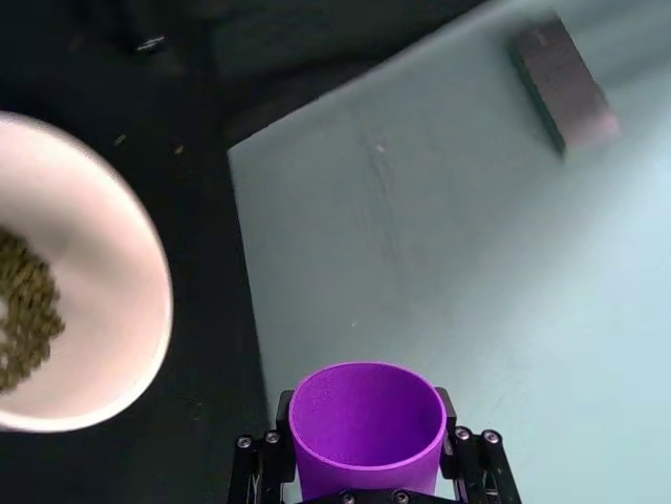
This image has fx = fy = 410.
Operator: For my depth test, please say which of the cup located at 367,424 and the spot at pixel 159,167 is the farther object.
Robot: the spot at pixel 159,167
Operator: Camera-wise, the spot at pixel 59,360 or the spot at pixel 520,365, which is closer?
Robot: the spot at pixel 59,360
